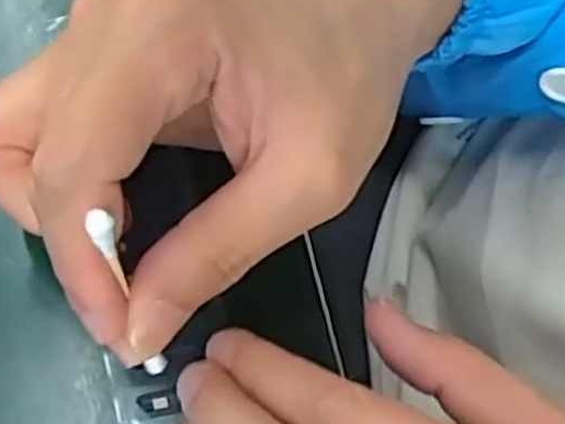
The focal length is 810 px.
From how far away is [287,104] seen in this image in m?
0.20

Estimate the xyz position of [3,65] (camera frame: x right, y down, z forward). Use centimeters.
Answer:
(-9.6, -5.1, 27.5)

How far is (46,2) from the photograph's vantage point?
11.25 inches

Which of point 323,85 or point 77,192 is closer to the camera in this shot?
point 77,192

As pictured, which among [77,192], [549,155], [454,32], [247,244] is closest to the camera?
[77,192]

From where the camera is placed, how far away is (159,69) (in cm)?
17.9

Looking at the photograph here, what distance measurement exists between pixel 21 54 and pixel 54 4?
0.02 m

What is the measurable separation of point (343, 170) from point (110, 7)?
68mm

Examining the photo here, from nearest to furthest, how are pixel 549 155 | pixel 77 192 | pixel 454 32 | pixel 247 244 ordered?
pixel 77 192 < pixel 247 244 < pixel 454 32 < pixel 549 155

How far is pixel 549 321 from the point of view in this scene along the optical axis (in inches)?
11.37

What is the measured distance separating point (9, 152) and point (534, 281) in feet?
0.64

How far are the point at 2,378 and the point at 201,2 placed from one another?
126 millimetres

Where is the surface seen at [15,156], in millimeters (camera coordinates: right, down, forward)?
(-67, -14, 200)

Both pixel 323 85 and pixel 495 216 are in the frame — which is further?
pixel 495 216

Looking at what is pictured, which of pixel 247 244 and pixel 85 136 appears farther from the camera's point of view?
pixel 247 244

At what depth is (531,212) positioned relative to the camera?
0.34 meters

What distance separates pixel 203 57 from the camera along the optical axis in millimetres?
184

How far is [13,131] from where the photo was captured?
0.20m

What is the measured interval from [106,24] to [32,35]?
0.11 m

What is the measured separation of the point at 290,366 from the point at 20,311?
9.0 centimetres

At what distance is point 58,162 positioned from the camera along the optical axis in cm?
17.1

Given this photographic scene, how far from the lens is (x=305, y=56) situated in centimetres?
19.9

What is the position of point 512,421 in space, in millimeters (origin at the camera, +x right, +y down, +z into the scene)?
(60, 55, 217)
